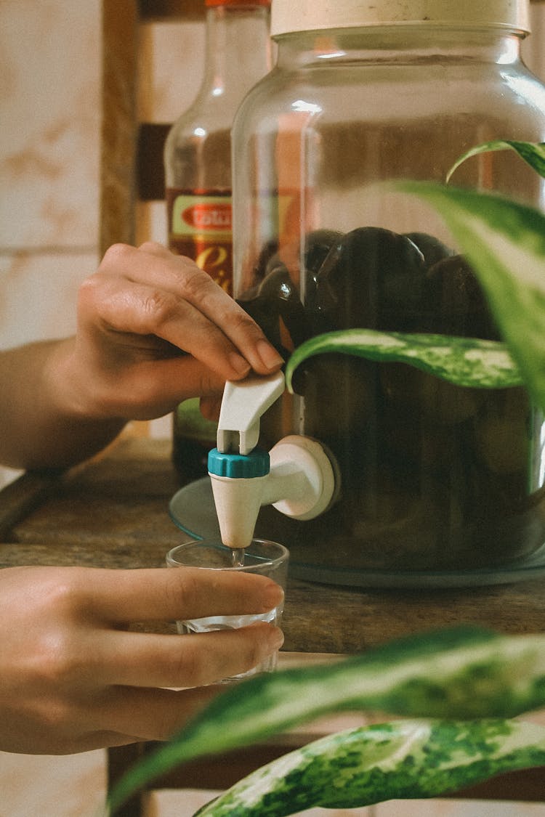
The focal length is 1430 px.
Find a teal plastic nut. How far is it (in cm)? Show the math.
Pixel: (238, 464)
Endpoints: (208, 464), (269, 464)
Apparent span = 269 − 208 = 61 px
Real span ≈ 2.7 cm
Depth = focal length × real span / apparent span = 1430 × 2.7 / 61 = 63.3 cm
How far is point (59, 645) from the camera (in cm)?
53.6
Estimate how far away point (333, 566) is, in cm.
68.6
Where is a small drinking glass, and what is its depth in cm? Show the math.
Pixel: (234, 561)
Endpoints: (219, 541), (261, 672)
Apparent span = √((261 − 219)² + (672 − 541)²) = 138 px
Real span ≈ 6.2 cm
Depth = focal length × real span / apparent span = 1430 × 6.2 / 138 = 64.2 cm
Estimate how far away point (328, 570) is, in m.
0.684
